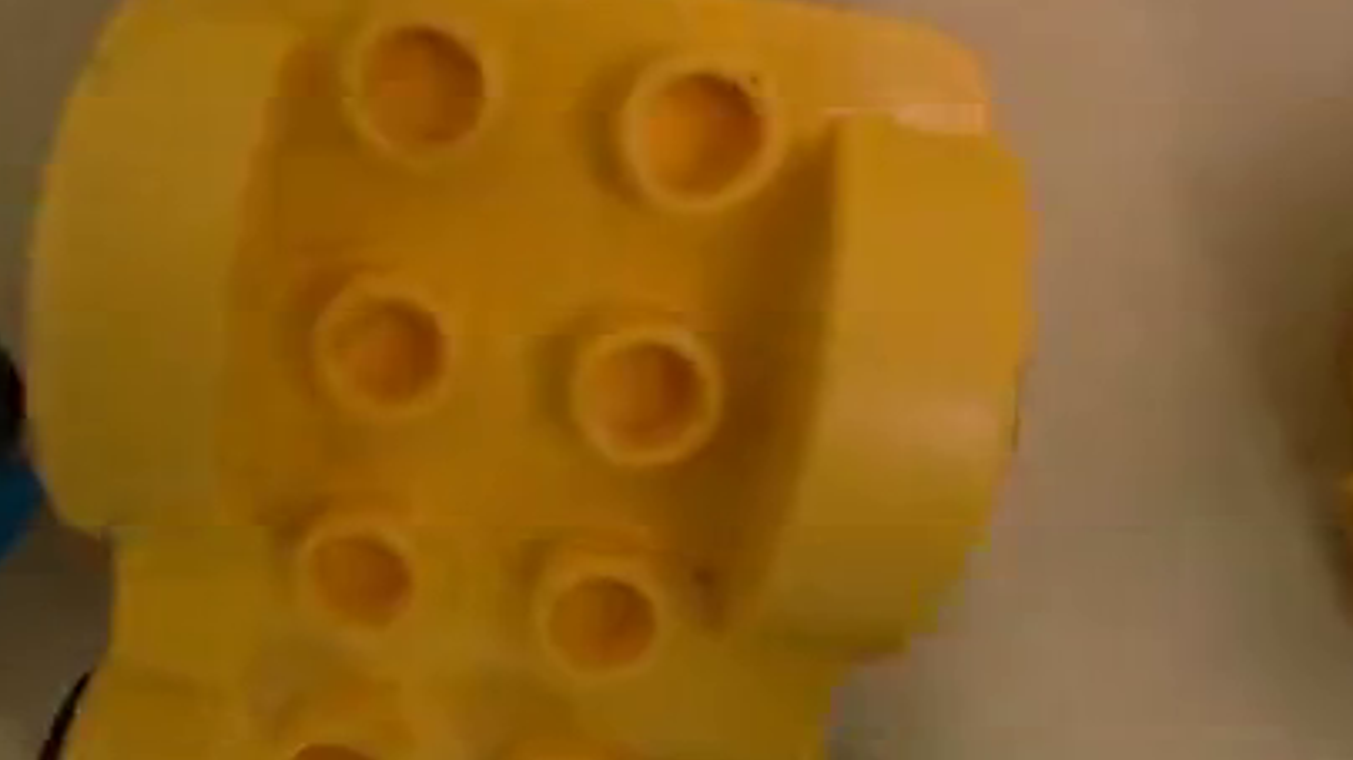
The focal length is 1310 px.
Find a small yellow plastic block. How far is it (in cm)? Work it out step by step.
Location: (530, 336)
Edge pixels: (50, 486), (905, 635)
Apparent span = sqrt((905 - 50)**2 + (635 - 486)**2) = 868 px
True span ~ 5.5 cm
Distance from the camera = focal length * true span / apparent span = 1310 * 5.5 / 868 = 8.3 cm
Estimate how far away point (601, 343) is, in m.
0.08
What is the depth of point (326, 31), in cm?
7.7
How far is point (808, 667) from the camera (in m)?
0.09
